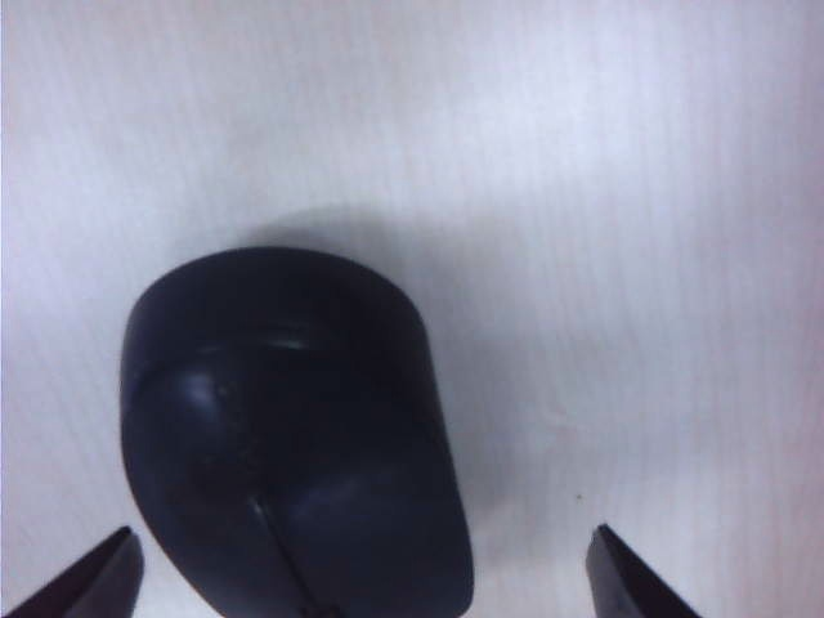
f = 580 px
Estimate the straight-line distance from the gripper tips to the mouse at 290,433. Measure in metres. 0.021m.
